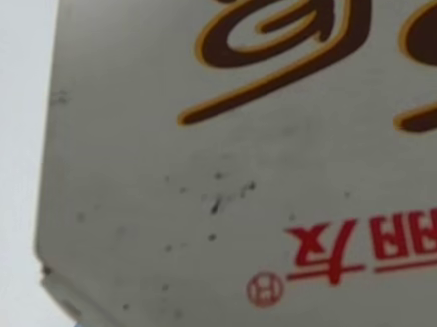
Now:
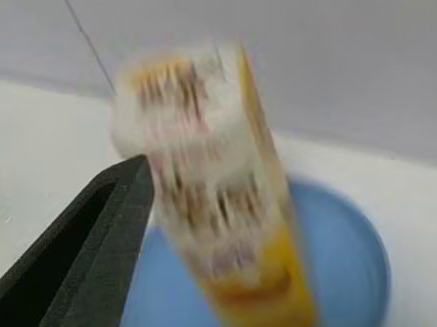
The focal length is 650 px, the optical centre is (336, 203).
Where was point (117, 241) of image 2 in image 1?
on the gripper
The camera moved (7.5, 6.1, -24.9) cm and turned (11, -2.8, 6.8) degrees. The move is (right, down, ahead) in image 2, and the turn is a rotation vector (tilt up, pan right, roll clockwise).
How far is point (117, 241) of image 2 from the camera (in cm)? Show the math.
Match in image 1: it moves with the camera, so can't triangulate
Depth by eye ≈ 10.2 cm
